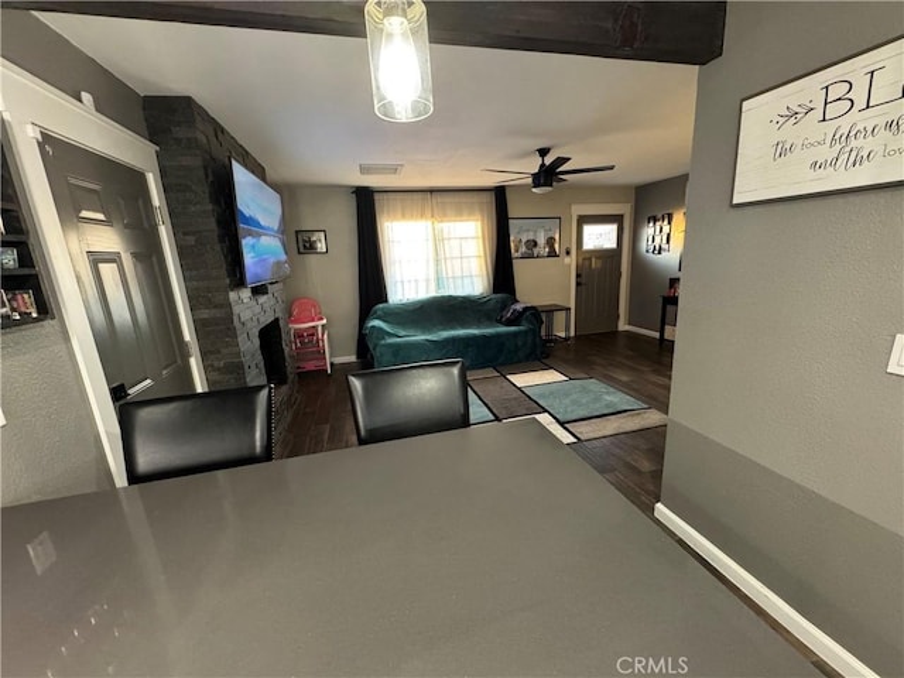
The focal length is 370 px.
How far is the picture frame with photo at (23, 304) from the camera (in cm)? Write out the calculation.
Endpoints: (6, 304), (36, 305)
Real size: about 9.9 cm
Apparent size = sqrt((36 - 6)^2 + (305 - 304)^2) = 30 px
Depth = focal length * real size / apparent size = 370 * 9.9 / 30 = 122.1 cm
